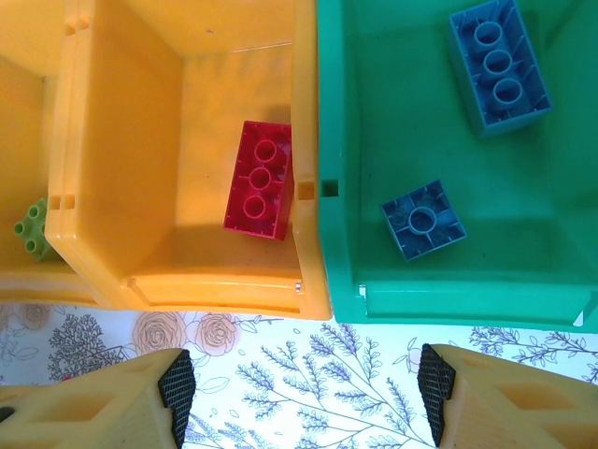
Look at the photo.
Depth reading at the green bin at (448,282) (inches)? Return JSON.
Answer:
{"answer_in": 6.2}
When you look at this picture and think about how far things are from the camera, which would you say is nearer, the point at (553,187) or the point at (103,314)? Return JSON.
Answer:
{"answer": "point at (553,187)"}
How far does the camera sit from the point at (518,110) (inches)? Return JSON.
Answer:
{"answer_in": 7.1}
